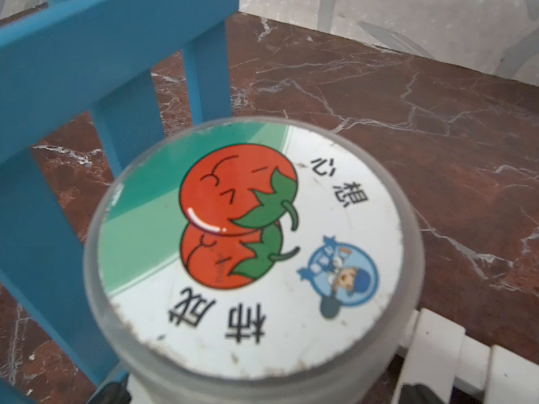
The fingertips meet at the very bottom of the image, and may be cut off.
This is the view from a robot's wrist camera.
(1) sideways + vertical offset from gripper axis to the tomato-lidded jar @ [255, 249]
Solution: Go 0.1 inches left and 1.5 inches up.
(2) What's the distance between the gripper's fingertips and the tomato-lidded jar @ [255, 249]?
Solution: Looks like 1.6 inches.
